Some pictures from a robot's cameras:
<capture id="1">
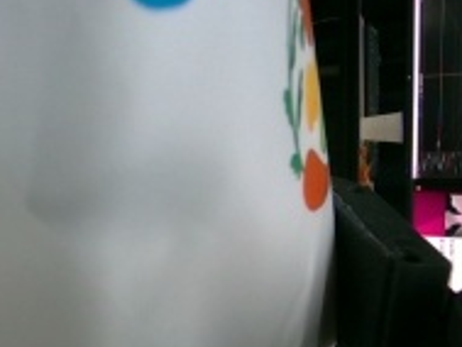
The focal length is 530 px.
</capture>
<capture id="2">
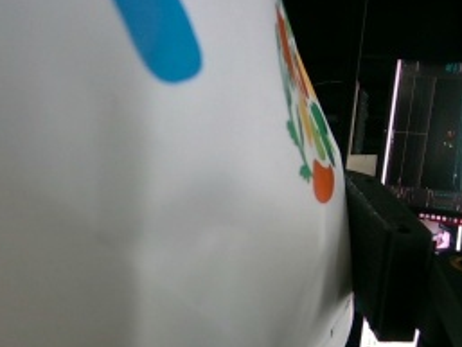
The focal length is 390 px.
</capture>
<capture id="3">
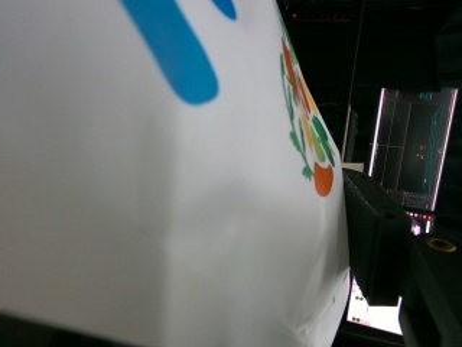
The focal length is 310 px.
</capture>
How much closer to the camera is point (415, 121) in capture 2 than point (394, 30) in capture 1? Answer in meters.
0.3 meters
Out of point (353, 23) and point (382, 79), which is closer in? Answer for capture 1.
Point (353, 23)
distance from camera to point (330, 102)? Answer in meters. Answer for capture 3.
1.5 meters
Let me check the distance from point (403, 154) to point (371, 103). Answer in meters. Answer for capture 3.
0.3 meters
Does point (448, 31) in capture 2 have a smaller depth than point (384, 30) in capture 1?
Yes
